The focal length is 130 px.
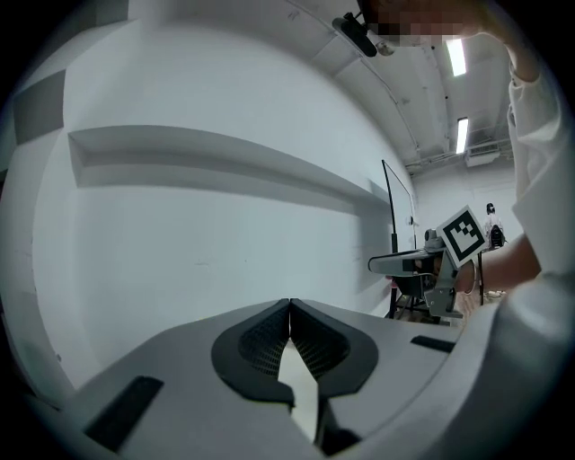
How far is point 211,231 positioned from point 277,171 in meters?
0.431

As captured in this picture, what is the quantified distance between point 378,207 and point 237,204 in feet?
4.964

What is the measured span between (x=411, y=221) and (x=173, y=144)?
2031mm

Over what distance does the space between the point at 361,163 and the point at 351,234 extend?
0.570 meters

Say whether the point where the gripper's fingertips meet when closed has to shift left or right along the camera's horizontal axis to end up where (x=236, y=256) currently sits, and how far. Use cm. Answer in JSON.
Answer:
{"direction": "left", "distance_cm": 21.7}

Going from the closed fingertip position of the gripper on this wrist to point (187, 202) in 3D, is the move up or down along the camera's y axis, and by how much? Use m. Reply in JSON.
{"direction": "up", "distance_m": 0.159}

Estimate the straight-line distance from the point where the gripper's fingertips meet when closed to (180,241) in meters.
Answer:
0.512

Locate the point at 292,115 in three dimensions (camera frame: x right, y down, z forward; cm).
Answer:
(2.6, -58.0, 56.6)

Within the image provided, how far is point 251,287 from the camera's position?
1.809 feet

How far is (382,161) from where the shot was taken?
857mm

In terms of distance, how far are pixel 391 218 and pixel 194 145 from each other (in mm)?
2182

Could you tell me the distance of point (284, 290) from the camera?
63.5 cm

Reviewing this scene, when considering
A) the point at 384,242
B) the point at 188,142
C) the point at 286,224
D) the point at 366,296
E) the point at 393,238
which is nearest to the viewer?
the point at 188,142

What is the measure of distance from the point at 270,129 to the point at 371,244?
49.24 inches

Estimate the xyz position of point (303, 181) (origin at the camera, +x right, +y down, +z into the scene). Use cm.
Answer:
(9.4, -28.4, 77.2)

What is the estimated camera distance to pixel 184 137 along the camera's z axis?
35.3cm

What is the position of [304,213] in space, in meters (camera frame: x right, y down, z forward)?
(0.094, -0.092, 0.752)

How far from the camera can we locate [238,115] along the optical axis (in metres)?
0.412

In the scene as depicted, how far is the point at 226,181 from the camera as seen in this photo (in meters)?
0.540

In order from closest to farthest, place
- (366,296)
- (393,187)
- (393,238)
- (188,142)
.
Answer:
(188,142) → (393,238) → (393,187) → (366,296)

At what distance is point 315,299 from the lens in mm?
737

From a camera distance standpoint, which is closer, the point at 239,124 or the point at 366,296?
the point at 239,124

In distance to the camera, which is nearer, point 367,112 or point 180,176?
point 180,176

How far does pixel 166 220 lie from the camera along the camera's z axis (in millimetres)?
403

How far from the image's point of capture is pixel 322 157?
2.126ft

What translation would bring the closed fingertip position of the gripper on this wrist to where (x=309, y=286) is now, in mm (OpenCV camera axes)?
(117, 263, 612)

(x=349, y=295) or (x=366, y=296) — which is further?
(x=366, y=296)
